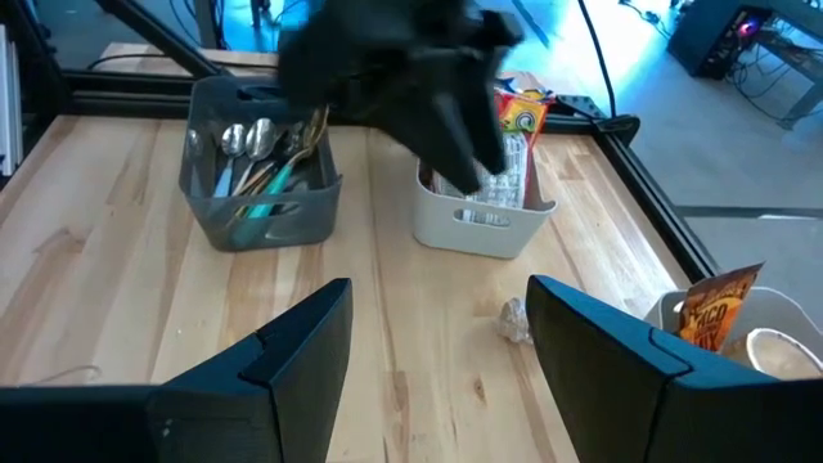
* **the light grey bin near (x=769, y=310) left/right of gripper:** Right.
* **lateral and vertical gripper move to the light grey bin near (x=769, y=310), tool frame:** 30.4 centimeters right; 13.8 centimeters down.
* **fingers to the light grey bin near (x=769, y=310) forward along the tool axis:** 21.7 centimeters.
